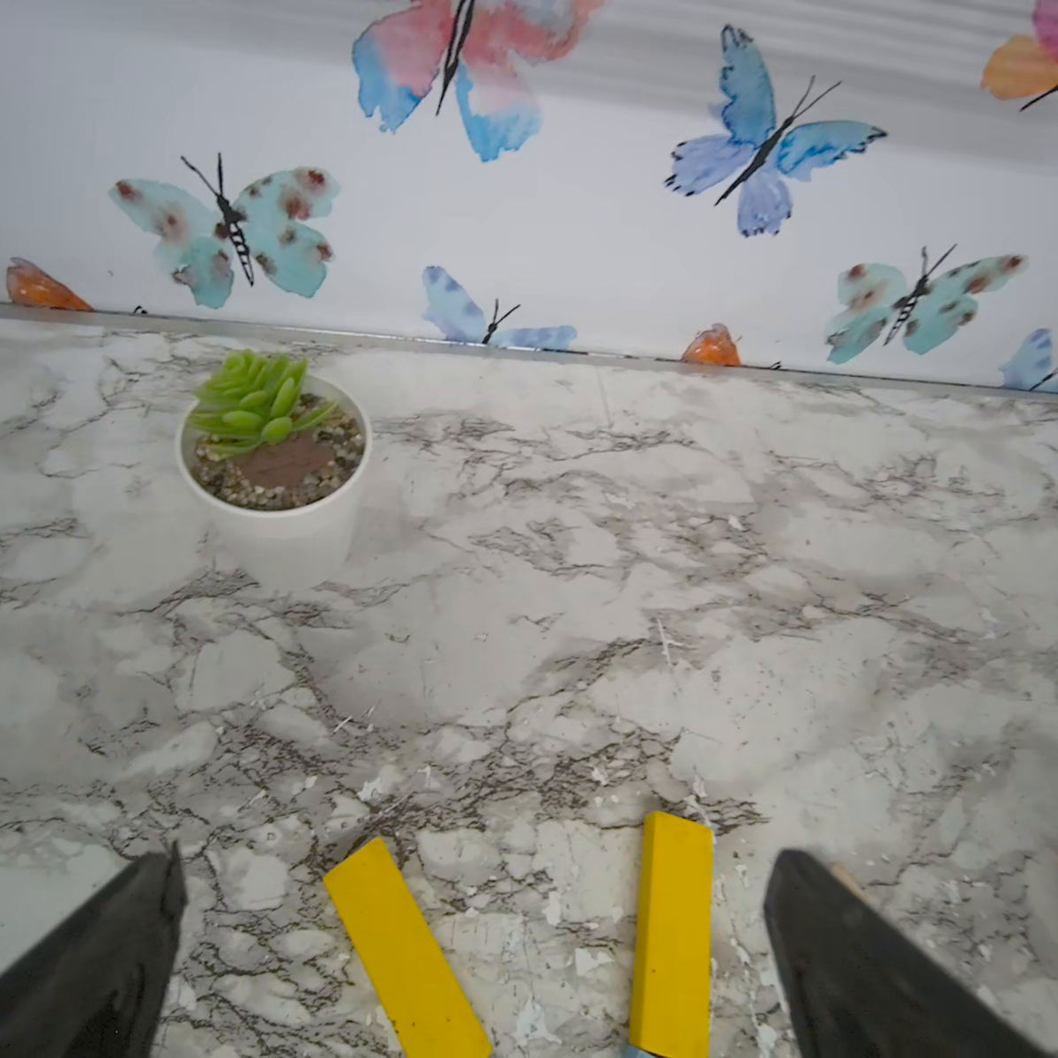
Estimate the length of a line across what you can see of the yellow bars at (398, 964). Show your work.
Physical size ≈ 3.0 cm
Opposite edges: (370, 980), (438, 944)
Apparent size = √((438 − 370)² + (980 − 944)²) = 77 px
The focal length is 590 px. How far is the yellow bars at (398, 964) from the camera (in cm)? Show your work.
Depth = focal length × physical size / apparent size = 590 × 3.0 / 77 = 23.0 cm
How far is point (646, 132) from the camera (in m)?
0.391
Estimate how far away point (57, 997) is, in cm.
6.7
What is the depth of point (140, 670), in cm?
30.6
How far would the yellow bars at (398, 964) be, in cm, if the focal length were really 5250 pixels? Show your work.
Depth = focal length × physical size / apparent size = 5250 × 3.0 / 77 = 204.5 cm
